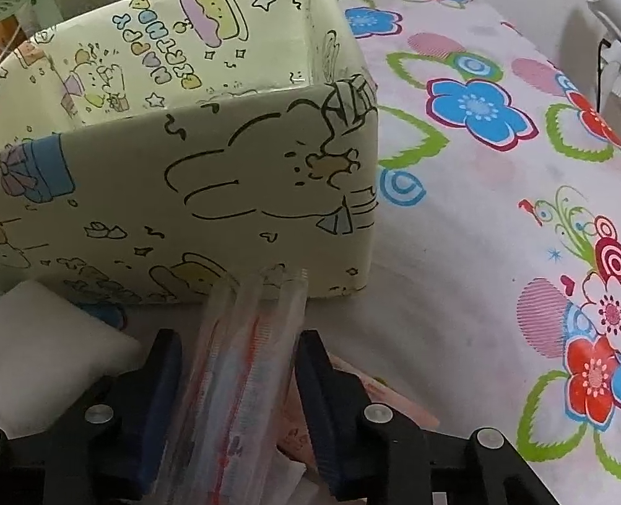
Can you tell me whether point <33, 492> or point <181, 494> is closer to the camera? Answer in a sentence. In the depth comparison of point <33, 492> and point <181, 494>, the closer one is point <33, 492>.
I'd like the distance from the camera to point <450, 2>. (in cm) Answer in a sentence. Relative to the camera, point <450, 2> sits at a depth of 36.0 cm.
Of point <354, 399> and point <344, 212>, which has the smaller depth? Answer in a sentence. Of the two, point <354, 399> and point <344, 212>, the one nearest the camera is point <354, 399>.
